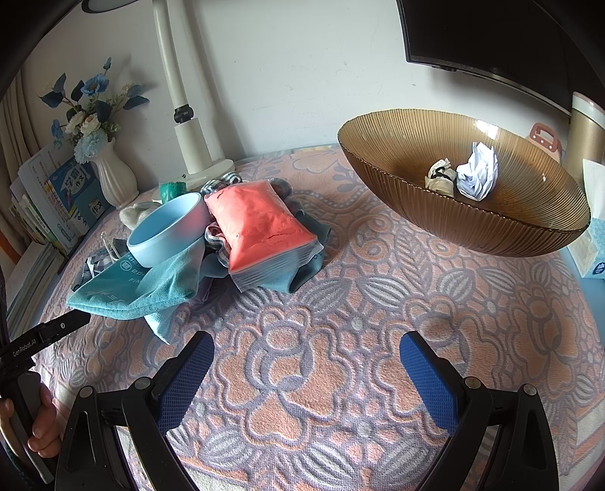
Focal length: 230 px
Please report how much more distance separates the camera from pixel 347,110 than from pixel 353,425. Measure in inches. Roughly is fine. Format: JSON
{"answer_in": 9}
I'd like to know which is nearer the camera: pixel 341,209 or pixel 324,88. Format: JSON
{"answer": "pixel 341,209"}
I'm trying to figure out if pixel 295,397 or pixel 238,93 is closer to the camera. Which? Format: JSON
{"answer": "pixel 295,397"}
